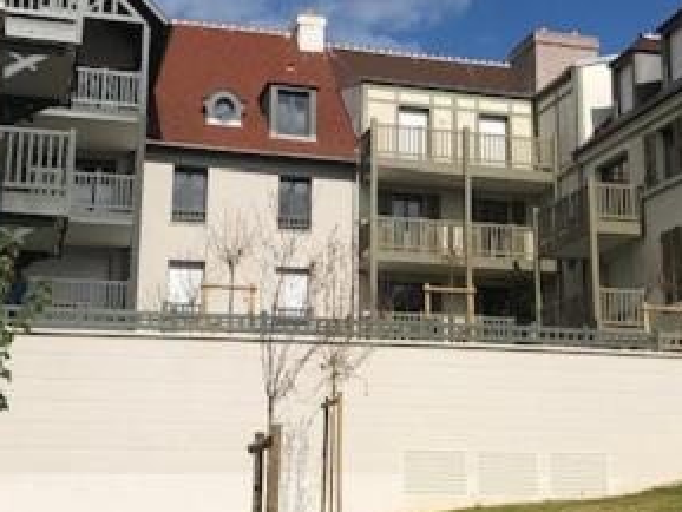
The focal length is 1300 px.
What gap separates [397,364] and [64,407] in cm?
539

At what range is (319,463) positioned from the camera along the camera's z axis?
2126 centimetres

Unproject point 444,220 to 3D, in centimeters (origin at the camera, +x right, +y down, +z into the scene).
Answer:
(281, -96, 3500)

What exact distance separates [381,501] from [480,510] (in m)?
1.61

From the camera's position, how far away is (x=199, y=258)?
32387 mm

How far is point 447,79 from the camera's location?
38.4 m

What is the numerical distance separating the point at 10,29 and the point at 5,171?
9.13 feet

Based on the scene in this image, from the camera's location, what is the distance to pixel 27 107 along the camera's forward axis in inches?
1065

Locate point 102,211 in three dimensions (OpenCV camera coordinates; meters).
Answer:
(-5.14, -0.99, 28.46)

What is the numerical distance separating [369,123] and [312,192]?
118 inches

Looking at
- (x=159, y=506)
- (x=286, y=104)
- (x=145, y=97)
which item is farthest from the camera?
(x=286, y=104)

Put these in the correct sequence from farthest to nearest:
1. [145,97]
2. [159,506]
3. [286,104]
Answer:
1. [286,104]
2. [145,97]
3. [159,506]

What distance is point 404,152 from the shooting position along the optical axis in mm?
34824

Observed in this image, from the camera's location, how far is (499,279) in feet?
118

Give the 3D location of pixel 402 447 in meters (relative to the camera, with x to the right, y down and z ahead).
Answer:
(1.02, 3.14, 21.63)

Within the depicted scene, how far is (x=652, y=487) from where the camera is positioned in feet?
73.4

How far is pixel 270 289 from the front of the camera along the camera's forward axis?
3263 cm

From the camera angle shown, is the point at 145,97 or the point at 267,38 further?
the point at 267,38

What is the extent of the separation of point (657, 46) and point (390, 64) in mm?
8199

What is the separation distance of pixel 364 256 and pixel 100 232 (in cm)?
756

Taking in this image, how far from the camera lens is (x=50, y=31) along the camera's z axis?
23.6m

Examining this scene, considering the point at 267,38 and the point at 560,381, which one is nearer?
the point at 560,381

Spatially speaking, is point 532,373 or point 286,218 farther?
point 286,218
